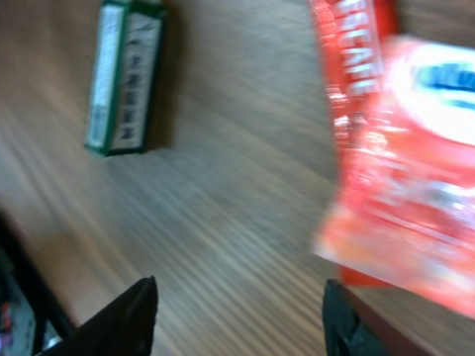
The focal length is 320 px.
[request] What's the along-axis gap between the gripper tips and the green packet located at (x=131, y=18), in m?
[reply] 0.129 meters
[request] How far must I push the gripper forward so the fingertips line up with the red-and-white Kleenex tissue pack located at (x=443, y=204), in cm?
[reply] 0.7 centimeters
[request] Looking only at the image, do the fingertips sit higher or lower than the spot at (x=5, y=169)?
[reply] lower
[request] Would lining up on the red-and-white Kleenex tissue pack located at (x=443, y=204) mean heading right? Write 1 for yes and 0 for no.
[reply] 1
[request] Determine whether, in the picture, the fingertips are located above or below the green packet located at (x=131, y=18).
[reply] below
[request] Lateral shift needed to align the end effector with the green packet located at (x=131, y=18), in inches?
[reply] left 2.4 inches
